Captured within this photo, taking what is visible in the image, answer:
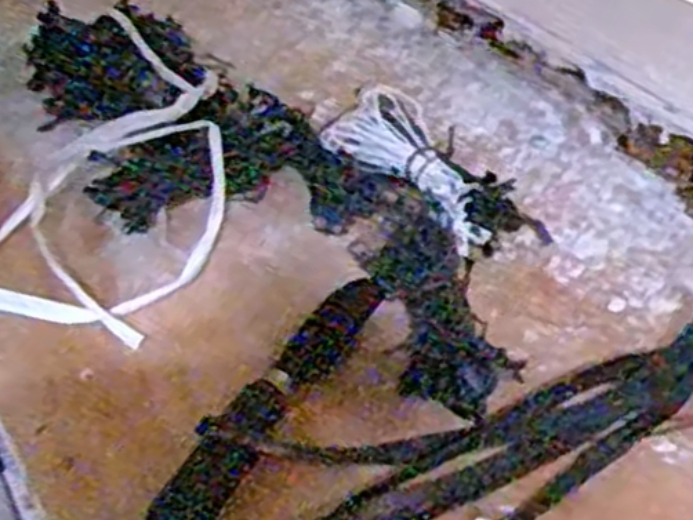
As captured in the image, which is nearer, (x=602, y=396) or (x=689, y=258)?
(x=602, y=396)

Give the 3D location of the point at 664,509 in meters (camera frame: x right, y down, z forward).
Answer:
(0.157, 0.123, 0.503)

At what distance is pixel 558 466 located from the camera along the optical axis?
0.519 metres

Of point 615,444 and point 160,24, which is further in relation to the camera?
point 160,24

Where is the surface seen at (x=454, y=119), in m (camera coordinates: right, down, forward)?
(0.082, -0.106, 0.758)

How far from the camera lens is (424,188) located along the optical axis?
0.637 m

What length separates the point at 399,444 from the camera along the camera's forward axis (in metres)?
0.524

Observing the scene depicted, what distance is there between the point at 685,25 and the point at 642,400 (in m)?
0.364

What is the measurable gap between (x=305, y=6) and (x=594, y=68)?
289mm

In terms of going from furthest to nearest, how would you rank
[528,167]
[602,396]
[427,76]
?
[427,76] > [528,167] > [602,396]

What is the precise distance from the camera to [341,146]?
0.677m

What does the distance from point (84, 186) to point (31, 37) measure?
0.170 meters

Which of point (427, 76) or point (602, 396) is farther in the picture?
point (427, 76)

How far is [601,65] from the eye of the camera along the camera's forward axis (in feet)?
2.296

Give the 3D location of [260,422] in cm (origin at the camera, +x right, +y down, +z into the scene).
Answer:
(-4.4, 8.3, 52.0)

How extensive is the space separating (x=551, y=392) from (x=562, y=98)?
0.962 feet

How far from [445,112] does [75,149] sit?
281 mm

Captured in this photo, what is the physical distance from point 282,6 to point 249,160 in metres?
0.238

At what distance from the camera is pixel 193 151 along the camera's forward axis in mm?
661

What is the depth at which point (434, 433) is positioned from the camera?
529mm

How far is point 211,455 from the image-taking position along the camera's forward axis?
0.499 m

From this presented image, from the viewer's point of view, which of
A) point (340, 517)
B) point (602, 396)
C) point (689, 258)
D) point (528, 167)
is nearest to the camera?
point (340, 517)

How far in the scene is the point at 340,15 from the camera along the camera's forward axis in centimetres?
87.2
